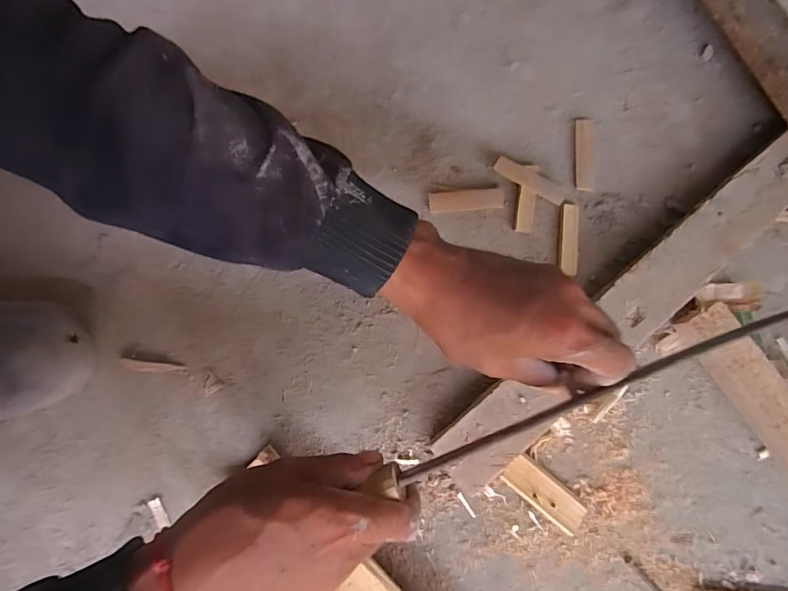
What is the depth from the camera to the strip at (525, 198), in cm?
46.0
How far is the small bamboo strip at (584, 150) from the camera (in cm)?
46.4
